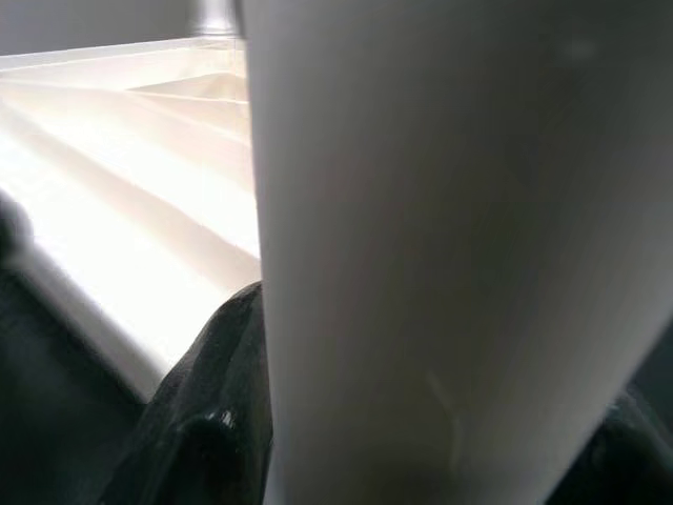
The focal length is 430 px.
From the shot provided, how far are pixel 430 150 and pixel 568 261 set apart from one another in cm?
2.5

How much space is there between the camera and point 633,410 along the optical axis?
2.45 inches

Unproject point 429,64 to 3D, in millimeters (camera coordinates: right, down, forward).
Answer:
(11, -22, 52)

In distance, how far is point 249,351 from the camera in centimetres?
6.5

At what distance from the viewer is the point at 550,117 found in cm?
5.1

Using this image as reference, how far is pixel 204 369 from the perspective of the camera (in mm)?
63

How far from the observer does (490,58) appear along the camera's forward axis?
0.050 meters

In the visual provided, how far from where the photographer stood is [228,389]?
0.060 meters

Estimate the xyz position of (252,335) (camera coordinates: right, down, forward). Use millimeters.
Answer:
(-14, 14, 67)

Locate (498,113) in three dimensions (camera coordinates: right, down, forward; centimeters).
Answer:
(1.9, -1.6, 5.1)

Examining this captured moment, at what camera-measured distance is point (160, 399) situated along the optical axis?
62mm

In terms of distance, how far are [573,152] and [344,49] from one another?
3.1 centimetres

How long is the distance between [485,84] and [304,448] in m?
0.058

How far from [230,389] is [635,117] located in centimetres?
6.3

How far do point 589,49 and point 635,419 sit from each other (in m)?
0.051

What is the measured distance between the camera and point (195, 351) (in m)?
0.066

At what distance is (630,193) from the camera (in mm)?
56
